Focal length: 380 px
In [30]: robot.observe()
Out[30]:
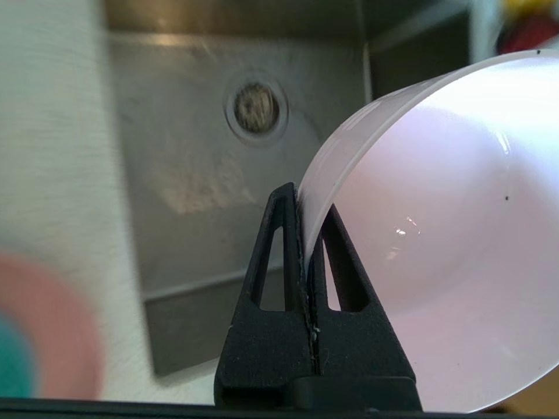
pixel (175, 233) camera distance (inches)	22.0
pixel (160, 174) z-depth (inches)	21.5
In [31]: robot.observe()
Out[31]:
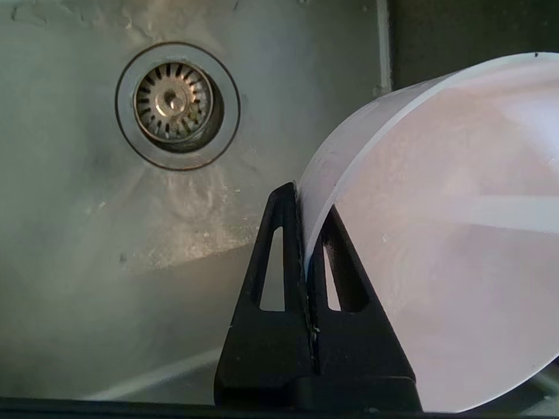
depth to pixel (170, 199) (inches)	14.2
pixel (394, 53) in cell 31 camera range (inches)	16.2
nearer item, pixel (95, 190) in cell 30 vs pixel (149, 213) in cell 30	pixel (95, 190) in cell 30
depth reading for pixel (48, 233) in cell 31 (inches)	12.6
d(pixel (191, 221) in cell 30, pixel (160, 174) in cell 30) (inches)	3.3
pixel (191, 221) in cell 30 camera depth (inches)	22.5
